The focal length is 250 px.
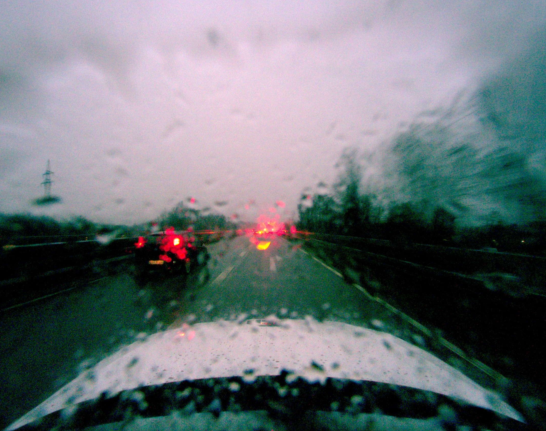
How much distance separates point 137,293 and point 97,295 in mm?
852

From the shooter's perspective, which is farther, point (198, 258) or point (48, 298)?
point (198, 258)

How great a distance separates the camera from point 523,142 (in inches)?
325

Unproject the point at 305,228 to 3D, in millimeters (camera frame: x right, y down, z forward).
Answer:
(5579, 2189, 42665)

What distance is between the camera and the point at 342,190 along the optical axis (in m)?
20.5

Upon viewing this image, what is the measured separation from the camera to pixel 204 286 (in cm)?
643

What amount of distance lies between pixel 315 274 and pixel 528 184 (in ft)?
21.6

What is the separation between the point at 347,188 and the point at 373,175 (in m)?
5.08

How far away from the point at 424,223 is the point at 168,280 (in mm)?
11095

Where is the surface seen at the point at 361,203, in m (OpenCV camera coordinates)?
(6.95, -0.91, 19.84)

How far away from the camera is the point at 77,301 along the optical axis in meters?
5.06

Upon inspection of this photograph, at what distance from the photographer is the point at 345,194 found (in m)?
20.3

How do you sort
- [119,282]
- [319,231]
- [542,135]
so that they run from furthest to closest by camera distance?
1. [319,231]
2. [542,135]
3. [119,282]

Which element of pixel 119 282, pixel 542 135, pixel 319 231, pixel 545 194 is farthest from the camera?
pixel 319 231

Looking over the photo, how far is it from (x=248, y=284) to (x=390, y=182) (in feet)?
46.1

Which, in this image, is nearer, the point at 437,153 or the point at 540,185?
the point at 540,185

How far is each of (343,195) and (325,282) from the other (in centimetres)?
1576

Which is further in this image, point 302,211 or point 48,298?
point 302,211

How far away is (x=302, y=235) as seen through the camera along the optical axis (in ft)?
80.1

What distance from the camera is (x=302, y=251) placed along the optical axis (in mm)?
15548

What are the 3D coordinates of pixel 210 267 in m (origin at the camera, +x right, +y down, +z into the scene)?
(-2.28, 1.87, 8.87)

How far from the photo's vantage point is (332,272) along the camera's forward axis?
8631 mm

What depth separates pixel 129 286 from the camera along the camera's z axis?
6.23 m
